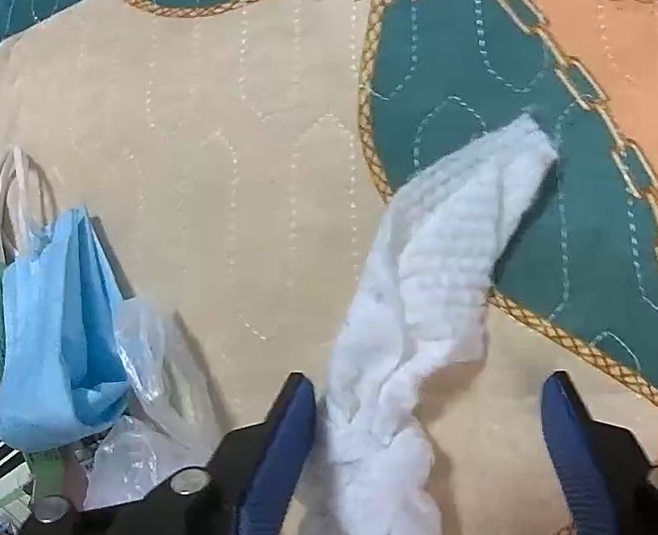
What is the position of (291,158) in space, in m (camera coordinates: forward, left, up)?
(0.140, 0.011, 0.031)

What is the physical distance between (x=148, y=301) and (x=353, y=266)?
70 millimetres

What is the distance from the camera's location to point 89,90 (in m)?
0.166

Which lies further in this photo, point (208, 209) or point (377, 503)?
point (208, 209)

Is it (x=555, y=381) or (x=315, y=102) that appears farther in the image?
(x=315, y=102)

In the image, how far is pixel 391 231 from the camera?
0.375ft

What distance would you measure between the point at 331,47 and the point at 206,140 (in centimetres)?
4.8

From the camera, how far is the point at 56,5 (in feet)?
0.565

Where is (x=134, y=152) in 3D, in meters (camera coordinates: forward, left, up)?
(0.158, 0.068, 0.038)

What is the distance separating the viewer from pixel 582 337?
4.33 inches

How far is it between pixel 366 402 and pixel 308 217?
0.053 metres

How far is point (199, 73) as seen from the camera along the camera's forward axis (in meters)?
0.151

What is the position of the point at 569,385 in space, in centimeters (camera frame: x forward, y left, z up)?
(9.8, -5.2, -2.6)

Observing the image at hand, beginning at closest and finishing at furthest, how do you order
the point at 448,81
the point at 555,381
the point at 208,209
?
1. the point at 555,381
2. the point at 448,81
3. the point at 208,209

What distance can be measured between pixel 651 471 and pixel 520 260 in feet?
0.206

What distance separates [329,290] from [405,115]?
2.04 inches

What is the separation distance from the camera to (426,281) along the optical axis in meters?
0.111

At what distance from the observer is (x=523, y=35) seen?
12.1 centimetres

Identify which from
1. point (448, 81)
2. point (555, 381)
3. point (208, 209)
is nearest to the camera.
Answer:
point (555, 381)

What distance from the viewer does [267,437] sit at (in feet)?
0.311

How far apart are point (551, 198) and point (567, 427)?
58 millimetres

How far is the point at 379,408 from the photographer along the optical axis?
11.2 centimetres
